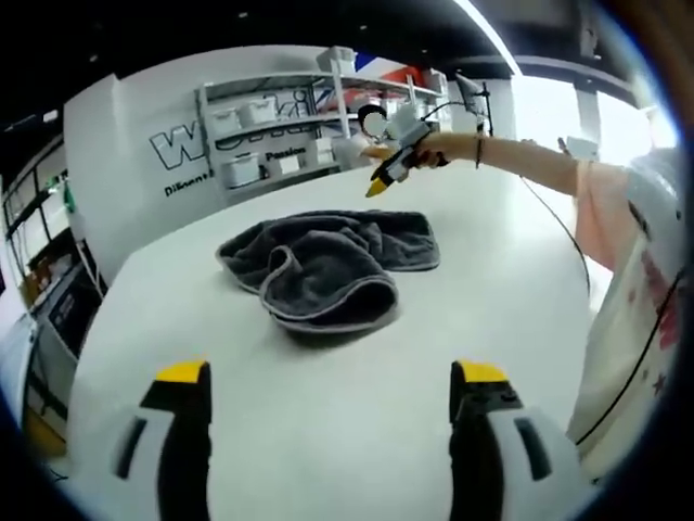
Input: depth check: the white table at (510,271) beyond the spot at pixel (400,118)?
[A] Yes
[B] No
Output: B
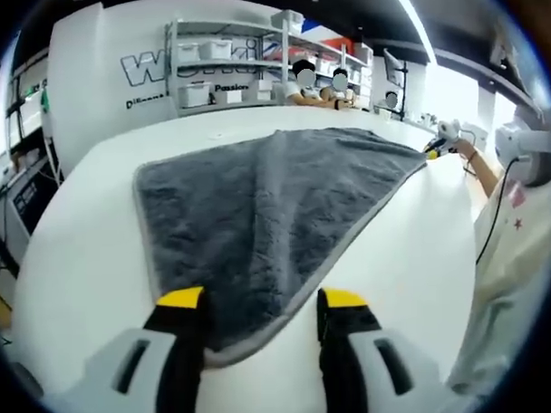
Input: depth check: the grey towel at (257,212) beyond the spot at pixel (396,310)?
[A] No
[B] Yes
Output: B
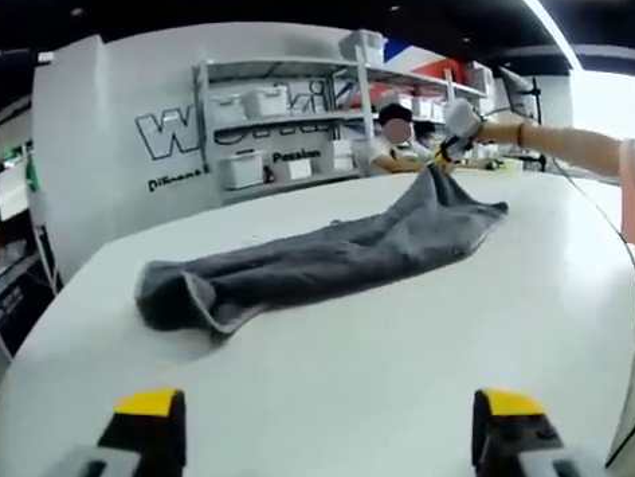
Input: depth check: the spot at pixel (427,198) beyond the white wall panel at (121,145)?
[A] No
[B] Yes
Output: A
